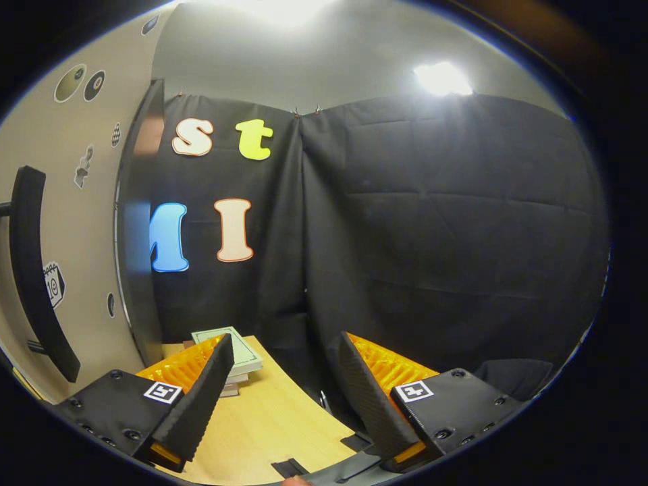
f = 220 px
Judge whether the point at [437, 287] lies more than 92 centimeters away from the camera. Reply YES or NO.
NO

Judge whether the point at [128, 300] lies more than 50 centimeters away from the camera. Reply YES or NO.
NO

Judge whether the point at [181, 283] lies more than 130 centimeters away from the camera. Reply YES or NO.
NO

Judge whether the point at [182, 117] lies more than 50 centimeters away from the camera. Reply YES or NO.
YES

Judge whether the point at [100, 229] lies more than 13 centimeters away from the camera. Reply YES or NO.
YES

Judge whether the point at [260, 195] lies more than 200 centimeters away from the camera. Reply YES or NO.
NO

